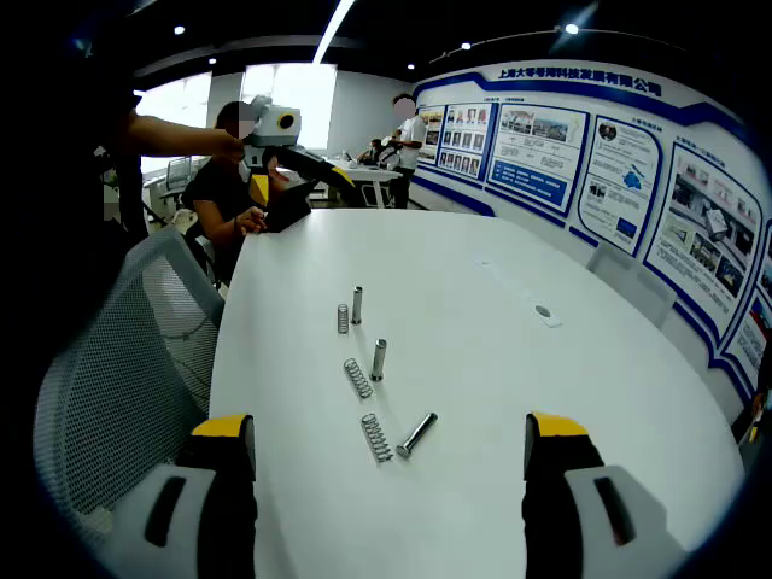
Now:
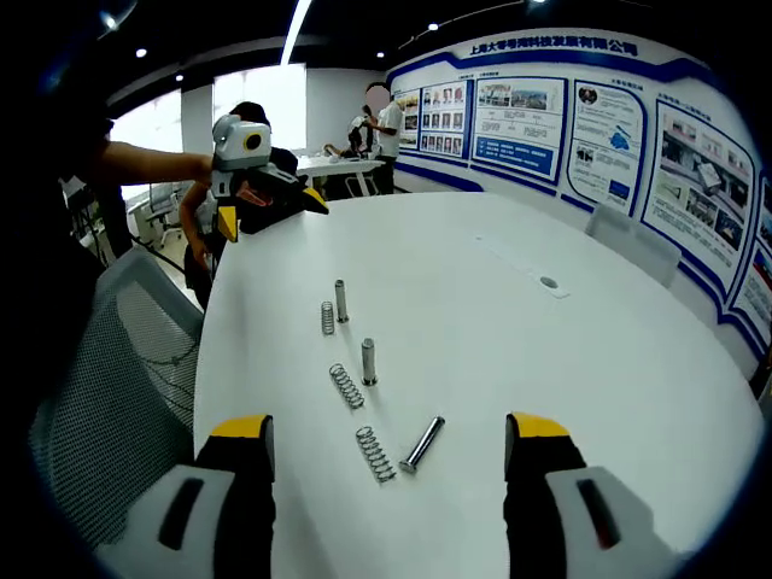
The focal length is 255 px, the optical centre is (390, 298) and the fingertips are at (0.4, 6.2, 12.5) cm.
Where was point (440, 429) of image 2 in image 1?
[432, 423]
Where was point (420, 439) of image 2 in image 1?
[414, 429]
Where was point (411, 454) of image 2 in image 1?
[407, 440]
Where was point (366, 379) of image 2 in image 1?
[373, 375]
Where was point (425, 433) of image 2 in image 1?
[419, 425]
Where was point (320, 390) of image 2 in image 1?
[332, 380]
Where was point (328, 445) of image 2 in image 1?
[336, 427]
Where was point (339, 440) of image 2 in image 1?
[346, 424]
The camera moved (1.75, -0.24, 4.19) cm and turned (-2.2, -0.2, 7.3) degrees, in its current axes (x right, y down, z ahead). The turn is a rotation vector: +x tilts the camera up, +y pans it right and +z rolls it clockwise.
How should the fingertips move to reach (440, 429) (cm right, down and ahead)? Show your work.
Same point in image 1: (432, 423)
Lens distortion: large, but it mostly cancels out here
With the camera's turn undone = (432, 423) rotated by (2.2, 0.2, -7.3) degrees = (447, 405)
Disparity in y = 405 − 429 = -24 px
Pixels from centre = 405 − 298 = 107 px
Depth = (focal length × move down − pixels from centre × move ahead) / disparity = (255 × (-0.24) − 107 × 4.19) / (-24) = (-61.2 − 448.33) / (-24) = -509.53 / (-24) = 21.2 cm
Right of the camera ≈ 4.6 cm
Down from the camera ≈ 12.2 cm
From the fingertips = (right, down, depth) − fingertips = (4.6, 12.2, 21.2) − (0.4, 6.2, 12.5) = (4.2, 6.0, 8.7) cm
Between the fingers? no
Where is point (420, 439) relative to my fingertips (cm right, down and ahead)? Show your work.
Same point in image 1: (414, 429)
Lens distortion: too large to triangulate
Depth by eye ≈ 19.7 cm
Right of the camera ≈ 2.6 cm
Down from the camera ≈ 12.4 cm
From the fingertips = (right, down, depth) − fingertips = (2.6, 12.4, 19.7) − (0.4, 6.2, 12.5) = (2.2, 6.2, 7.2) cm
Between the fingers? no
